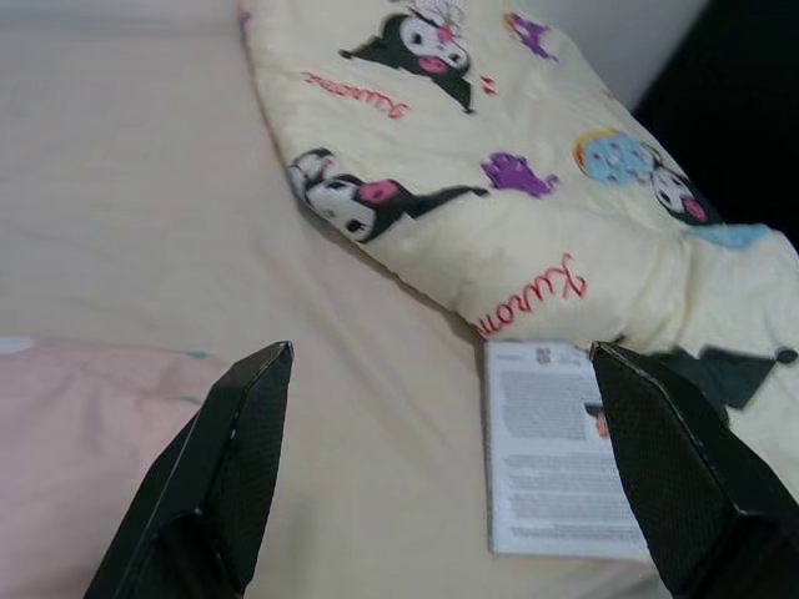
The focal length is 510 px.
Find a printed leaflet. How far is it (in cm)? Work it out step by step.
Position in the image: (549, 448)
Endpoints: (565, 343), (570, 556)
Size in pixels = √((570 − 565)² + (556 − 343)²) = 213 px
Physical size ≈ 20.5 cm
Depth = focal length × physical size ÷ size in pixels = 510 × 20.5 ÷ 213 = 49.1 cm
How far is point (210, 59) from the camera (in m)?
0.781
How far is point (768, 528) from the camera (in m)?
0.065
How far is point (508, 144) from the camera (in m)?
0.764
